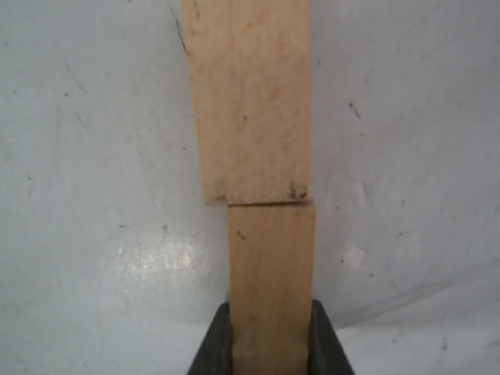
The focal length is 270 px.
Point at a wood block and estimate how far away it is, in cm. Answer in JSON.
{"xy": [271, 239], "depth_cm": 7.2}
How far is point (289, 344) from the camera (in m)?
0.080
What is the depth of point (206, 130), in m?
0.066
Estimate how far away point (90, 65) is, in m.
0.076
